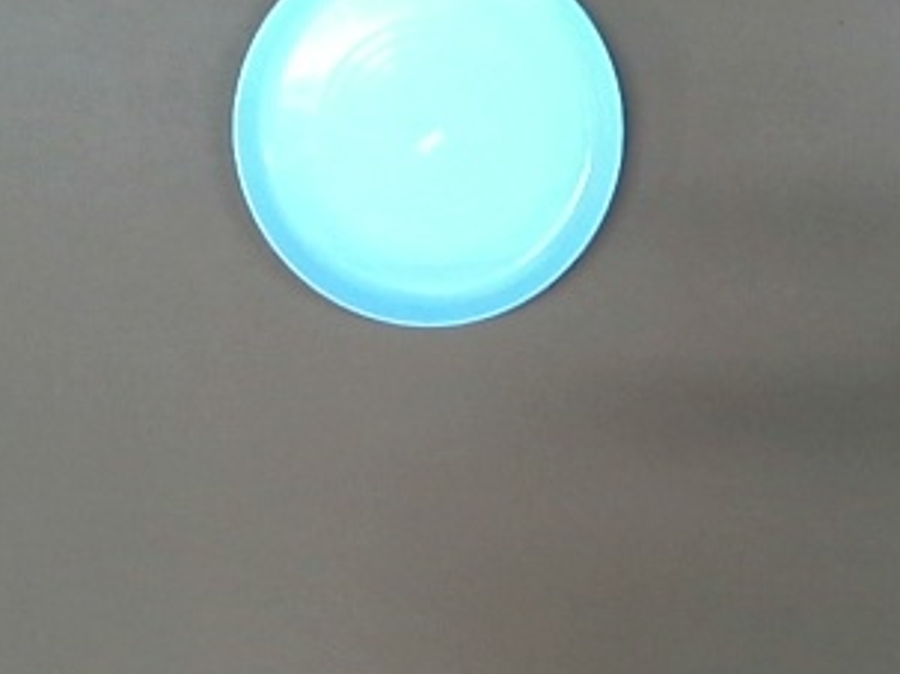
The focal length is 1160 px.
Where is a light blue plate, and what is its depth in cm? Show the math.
Location: (429, 105)
Endpoints: (236, 129), (622, 129)
Apparent size = 622 - 236 = 386 px
Physical size ≈ 18.4 cm
Depth = focal length × physical size / apparent size = 1160 × 18.4 / 386 = 55.3 cm
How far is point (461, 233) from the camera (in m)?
0.569
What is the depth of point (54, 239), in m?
0.576
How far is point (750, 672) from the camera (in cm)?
61.2
